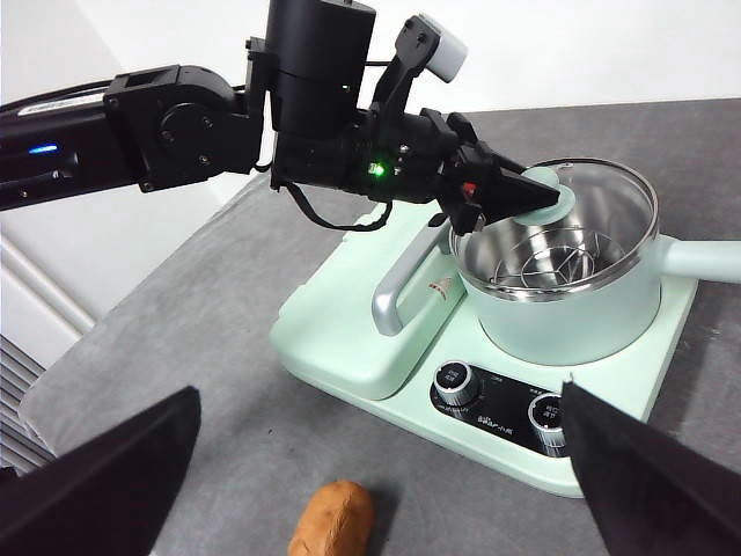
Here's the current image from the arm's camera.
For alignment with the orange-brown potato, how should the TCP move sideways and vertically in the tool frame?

Left 3.4 cm and down 25.2 cm

